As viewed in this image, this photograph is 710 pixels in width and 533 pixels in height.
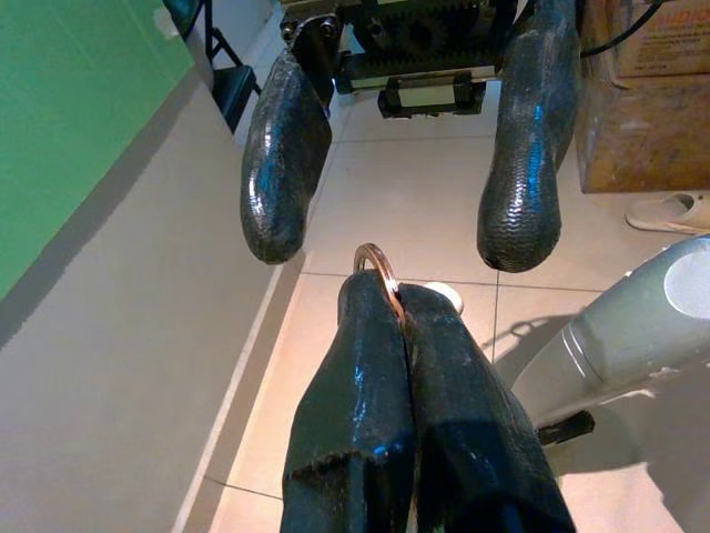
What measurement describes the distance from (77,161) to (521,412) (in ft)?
2.22

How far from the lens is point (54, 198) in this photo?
1.833 ft

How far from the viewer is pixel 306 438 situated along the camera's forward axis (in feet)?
0.20

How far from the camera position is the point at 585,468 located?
2.675 ft

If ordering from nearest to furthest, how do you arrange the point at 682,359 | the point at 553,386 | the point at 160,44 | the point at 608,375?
the point at 682,359 → the point at 608,375 → the point at 553,386 → the point at 160,44

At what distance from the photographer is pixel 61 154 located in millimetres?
563

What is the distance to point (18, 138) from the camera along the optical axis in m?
0.51

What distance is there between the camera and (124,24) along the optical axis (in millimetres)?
636

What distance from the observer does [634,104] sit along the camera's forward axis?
3.141 feet

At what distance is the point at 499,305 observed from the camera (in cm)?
104.2

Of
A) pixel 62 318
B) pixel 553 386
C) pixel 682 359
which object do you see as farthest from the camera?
pixel 62 318

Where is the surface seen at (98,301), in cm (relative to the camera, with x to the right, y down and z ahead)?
(-38.1, 4.6, 64.3)

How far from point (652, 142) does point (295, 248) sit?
1.18 metres

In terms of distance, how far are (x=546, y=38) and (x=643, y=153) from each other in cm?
114.8

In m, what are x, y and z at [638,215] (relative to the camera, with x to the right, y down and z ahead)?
(0.692, -0.134, 1.094)

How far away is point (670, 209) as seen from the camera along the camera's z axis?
3.556 feet

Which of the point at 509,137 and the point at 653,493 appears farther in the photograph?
the point at 653,493

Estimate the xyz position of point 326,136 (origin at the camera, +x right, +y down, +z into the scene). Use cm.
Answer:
(-1.1, -4.5, 14.8)

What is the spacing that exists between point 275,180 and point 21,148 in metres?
0.56

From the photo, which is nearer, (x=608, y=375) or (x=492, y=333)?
(x=608, y=375)

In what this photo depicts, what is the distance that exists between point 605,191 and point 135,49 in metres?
1.12

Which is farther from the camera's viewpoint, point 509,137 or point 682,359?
point 682,359

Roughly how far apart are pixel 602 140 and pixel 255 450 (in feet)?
3.49
